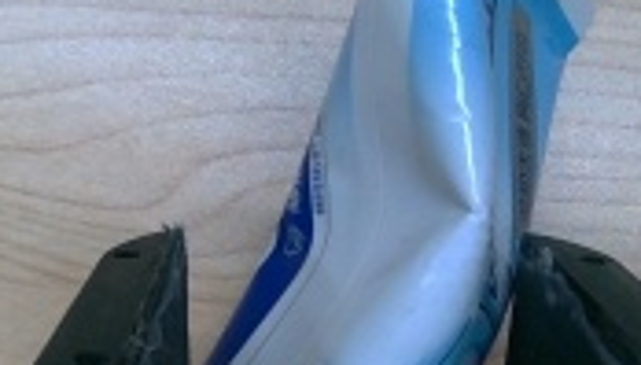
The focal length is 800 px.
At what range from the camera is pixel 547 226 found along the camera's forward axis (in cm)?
13.0

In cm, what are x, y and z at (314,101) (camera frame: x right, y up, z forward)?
(-0.1, 1.3, 13.4)

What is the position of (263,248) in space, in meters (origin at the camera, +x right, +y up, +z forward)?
(-0.009, -0.011, 0.127)

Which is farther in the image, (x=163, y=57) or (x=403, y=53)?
(x=163, y=57)

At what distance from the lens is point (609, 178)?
0.132 metres

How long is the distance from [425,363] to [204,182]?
0.059 metres

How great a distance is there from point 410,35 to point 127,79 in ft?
0.225

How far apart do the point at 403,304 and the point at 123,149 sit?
65mm

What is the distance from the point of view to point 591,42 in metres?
0.137

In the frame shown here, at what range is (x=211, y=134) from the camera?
132 millimetres

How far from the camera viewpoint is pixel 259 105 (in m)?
0.133

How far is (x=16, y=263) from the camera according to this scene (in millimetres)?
126

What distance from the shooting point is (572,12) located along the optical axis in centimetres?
13.2

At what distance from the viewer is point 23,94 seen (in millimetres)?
132

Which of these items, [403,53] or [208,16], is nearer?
[403,53]

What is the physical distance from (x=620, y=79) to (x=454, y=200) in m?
0.067

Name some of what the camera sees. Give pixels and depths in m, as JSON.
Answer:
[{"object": "tube", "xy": [392, 178], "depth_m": 0.076}]
